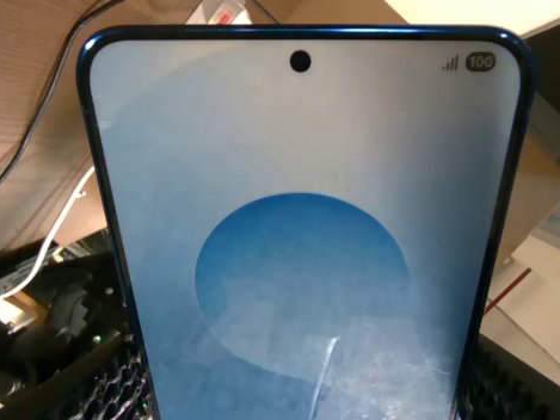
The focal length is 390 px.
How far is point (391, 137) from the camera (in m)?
0.07
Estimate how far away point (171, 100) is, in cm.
6.8
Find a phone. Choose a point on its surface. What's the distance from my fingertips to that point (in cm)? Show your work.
Where the fingertips would meet: pixel (301, 352), depth ≈ 9.5 cm
Phone: pixel (306, 147), depth ≈ 7.0 cm
Forward = object depth - fingertip depth = 7.0 - 9.5 = -2.5 cm
Right of the fingertips ≈ 0.1 cm
Down from the fingertips ≈ -4.6 cm
Distance = √(forward² + right² + down²) = √((-2.5)² + 0.1² + (-4.6)²) = 5.2 cm
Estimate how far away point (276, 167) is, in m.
0.07
